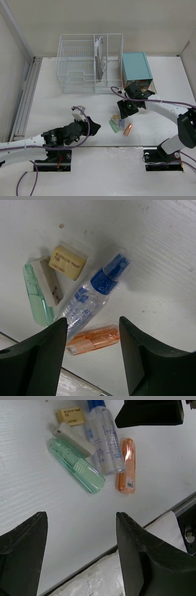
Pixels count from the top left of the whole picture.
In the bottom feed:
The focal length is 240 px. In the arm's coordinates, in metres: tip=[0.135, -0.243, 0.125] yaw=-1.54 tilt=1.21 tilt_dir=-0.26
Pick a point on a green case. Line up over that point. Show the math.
Green case: pixel (75, 465)
Spot straight below the gripper: (14, 528)
Gap right in the picture ≈ 0.065 m
Gap up in the picture ≈ 0.076 m
Picture right, in the arm's axes = (cos(yaw), sin(yaw)) = (cos(-1.54), sin(-1.54)) = (0.031, -1.000)
Picture up, in the arm's axes = (-sin(yaw), cos(yaw)) = (1.000, 0.031)
Move = gap right * picture right + gap up * picture up = 0.065 * (0.031, -1.000) + 0.076 * (1.000, 0.031) = (0.078, -0.063) m
Target = tip + move = (0.135, -0.243) + (0.078, -0.063) = (0.213, -0.306) m
Distance to move = sqrt(0.078^2 + (-0.063)^2) = 0.100 m
Lined up already (within 0.02 m)? 0.100 >= 0.02, so no
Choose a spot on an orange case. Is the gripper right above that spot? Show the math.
Orange case: pixel (126, 465)
Spot straight below the gripper: (14, 528)
Gap right in the picture ≈ 0.155 m
Gap up in the picture ≈ 0.094 m
Picture right, in the arm's axes = (cos(yaw), sin(yaw)) = (cos(-1.54), sin(-1.54)) = (0.031, -1.000)
Picture up, in the arm's axes = (-sin(yaw), cos(yaw)) = (1.000, 0.031)
Move = gap right * picture right + gap up * picture up = 0.155 * (0.031, -1.000) + 0.094 * (1.000, 0.031) = (0.099, -0.152) m
Target = tip + move = (0.135, -0.243) + (0.099, -0.152) = (0.234, -0.395) m
Distance to move = sqrt(0.099^2 + (-0.152)^2) = 0.181 m
Lined up (within 0.02 m)? 0.181 >= 0.02, so no
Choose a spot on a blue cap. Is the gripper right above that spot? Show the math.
Blue cap: pixel (95, 401)
Spot straight below the gripper: (14, 528)
Gap right in the picture ≈ 0.088 m
Gap up in the picture ≈ 0.166 m
Picture right, in the arm's axes = (cos(yaw), sin(yaw)) = (cos(-1.54), sin(-1.54)) = (0.031, -1.000)
Picture up, in the arm's axes = (-sin(yaw), cos(yaw)) = (1.000, 0.031)
Move = gap right * picture right + gap up * picture up = 0.088 * (0.031, -1.000) + 0.166 * (1.000, 0.031) = (0.169, -0.083) m
Target = tip + move = (0.135, -0.243) + (0.169, -0.083) = (0.304, -0.326) m
Distance to move = sqrt(0.169^2 + (-0.083)^2) = 0.188 m
Lined up (within 0.02 m)? 0.188 >= 0.02, so no
